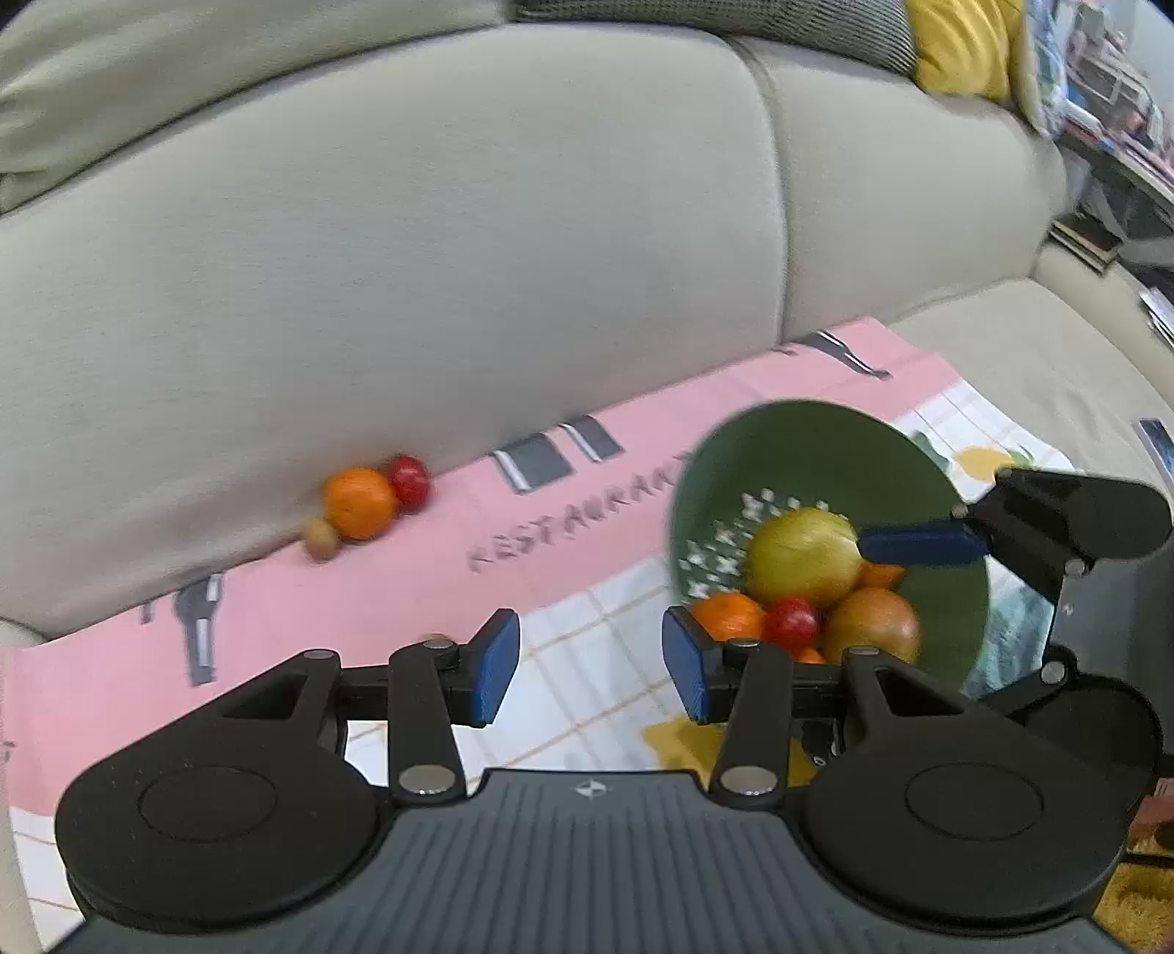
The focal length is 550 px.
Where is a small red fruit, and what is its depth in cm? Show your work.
Position in the image: (408, 481)
Edges: (397, 455), (423, 506)
Span in the image = sqrt((423 - 397)**2 + (506 - 455)**2) = 57 px
Real span ~ 3.8 cm
Distance from the camera = focal length * real span / span in the image = 550 * 3.8 / 57 = 36.7 cm
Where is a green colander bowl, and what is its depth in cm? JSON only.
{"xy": [843, 456], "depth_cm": 32.0}
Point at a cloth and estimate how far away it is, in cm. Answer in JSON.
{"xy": [587, 529], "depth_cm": 33.4}
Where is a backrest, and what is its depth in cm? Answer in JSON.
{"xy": [439, 257], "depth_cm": 30.3}
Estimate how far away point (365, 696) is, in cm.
8.9
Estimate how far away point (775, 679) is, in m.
0.087
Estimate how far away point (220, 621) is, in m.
0.281
